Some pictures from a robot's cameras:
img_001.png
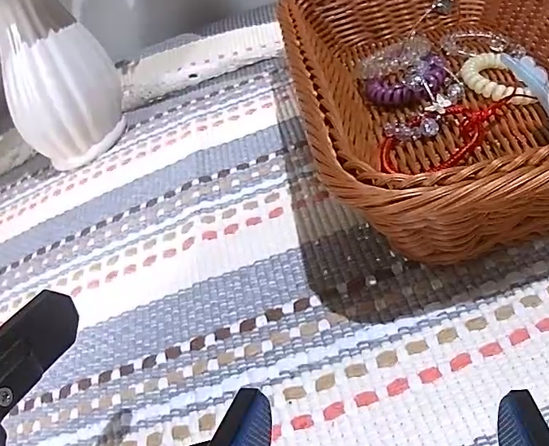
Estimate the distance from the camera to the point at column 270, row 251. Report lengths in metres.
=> 0.249
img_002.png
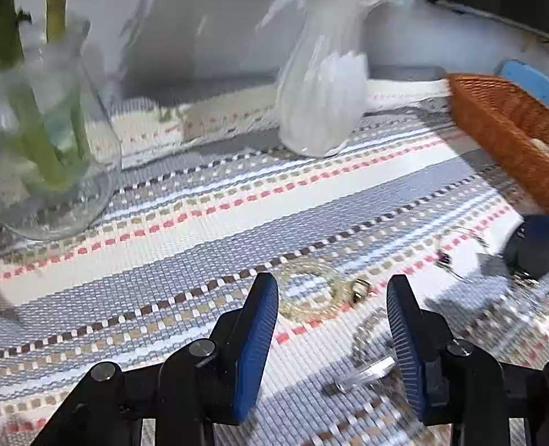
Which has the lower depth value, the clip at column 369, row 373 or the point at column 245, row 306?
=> point at column 245, row 306
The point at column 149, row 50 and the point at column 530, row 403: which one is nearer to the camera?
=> point at column 530, row 403
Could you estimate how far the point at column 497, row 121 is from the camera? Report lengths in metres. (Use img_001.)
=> 0.242
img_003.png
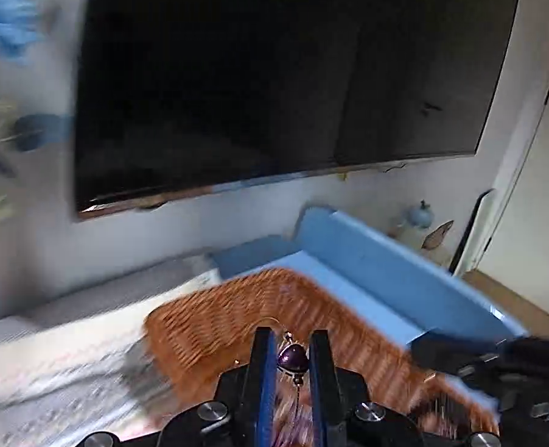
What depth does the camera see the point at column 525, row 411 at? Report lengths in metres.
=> 0.111
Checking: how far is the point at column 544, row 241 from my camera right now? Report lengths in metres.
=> 1.915
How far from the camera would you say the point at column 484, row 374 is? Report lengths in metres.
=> 0.153
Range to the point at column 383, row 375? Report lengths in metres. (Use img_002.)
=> 0.199
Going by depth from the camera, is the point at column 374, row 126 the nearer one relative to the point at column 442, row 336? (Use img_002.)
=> No
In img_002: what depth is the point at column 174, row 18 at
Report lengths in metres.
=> 0.325
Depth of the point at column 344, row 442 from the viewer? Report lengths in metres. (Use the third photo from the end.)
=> 0.164
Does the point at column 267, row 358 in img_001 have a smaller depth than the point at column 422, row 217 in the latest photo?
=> Yes
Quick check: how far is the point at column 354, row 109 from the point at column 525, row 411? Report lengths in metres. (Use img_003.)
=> 0.359
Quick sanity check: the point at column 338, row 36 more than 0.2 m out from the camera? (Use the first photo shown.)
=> Yes
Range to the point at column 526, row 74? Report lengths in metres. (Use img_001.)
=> 0.240
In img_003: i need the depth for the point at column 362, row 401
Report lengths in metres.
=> 0.082
